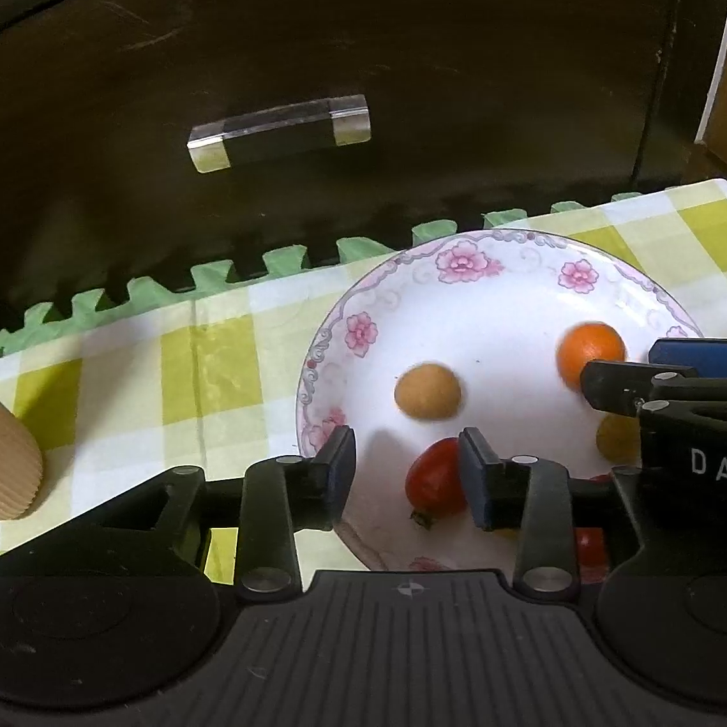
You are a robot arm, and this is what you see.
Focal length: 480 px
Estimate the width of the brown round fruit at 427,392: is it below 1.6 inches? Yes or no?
Yes
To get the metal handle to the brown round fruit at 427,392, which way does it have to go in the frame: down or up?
down
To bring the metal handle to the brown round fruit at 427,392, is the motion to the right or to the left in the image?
right
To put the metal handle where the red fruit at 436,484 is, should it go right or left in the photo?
right
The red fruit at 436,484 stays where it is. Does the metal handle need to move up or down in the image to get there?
down
